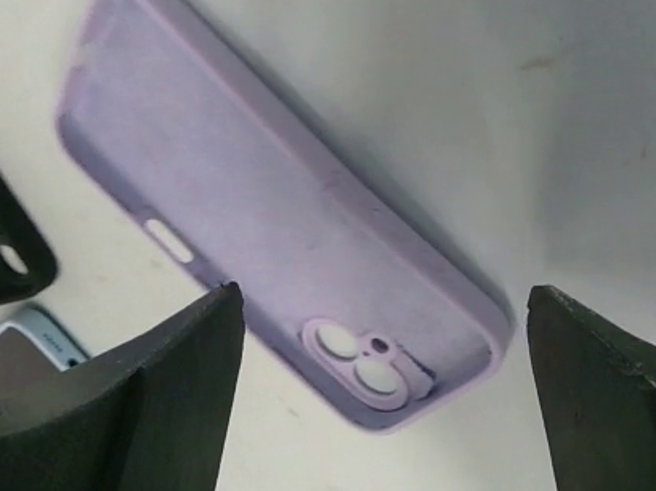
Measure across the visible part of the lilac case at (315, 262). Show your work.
Actual span ≈ 15.5 cm
Edge pixels: (82, 35), (451, 394)
Apparent span = √((451 − 82)² + (394 − 35)²) = 515 px
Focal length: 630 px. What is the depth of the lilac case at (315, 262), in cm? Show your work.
Distance = focal length × actual span / apparent span = 630 × 15.5 / 515 = 19.0 cm
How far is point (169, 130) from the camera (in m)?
0.192
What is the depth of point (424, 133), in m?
0.153
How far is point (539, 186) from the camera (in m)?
0.147
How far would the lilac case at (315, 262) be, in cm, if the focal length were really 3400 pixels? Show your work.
Distance = focal length × actual span / apparent span = 3400 × 15.5 / 515 = 102.3 cm
